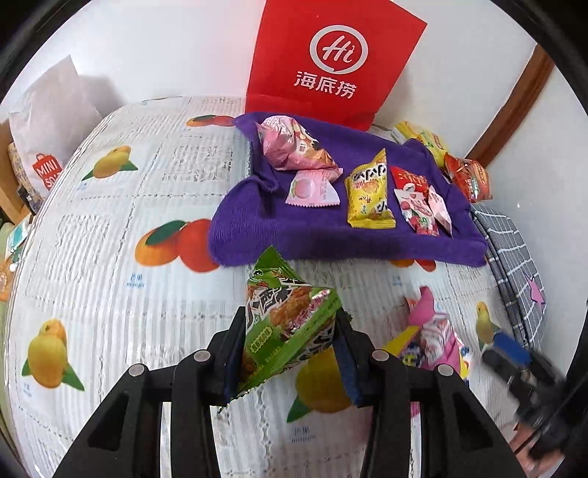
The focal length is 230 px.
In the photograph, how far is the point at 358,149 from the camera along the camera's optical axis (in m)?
0.315

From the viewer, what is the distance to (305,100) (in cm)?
29.2

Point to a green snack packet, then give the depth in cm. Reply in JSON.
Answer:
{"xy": [284, 324], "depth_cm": 8.6}

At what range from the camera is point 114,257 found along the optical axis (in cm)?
15.5

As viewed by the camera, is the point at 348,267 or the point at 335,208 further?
the point at 335,208

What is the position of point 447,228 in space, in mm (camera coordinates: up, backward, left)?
(38, -259, -221)

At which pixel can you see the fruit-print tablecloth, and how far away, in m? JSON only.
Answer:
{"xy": [110, 294], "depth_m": 0.139}

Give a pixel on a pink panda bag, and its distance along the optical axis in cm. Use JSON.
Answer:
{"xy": [294, 150], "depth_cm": 21.8}

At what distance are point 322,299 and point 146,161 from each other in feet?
0.881

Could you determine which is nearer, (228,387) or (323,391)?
(228,387)

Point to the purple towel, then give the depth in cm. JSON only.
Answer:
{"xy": [312, 235], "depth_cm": 17.5}

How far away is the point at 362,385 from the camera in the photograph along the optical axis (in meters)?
0.065

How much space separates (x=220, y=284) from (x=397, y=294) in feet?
0.546

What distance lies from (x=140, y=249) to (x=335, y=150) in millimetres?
284

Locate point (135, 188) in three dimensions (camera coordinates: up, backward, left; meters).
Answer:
(0.074, -0.196, 0.169)

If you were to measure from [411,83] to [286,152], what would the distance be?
0.414 metres

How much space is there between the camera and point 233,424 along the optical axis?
0.382 ft

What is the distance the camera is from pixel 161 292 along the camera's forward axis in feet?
0.505

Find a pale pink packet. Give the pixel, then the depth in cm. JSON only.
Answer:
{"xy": [312, 189], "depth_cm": 22.3}

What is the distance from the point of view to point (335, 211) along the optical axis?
235 mm

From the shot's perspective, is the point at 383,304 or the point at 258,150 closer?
the point at 383,304

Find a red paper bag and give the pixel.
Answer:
[330, 62]

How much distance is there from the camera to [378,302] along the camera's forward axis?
19.5 cm
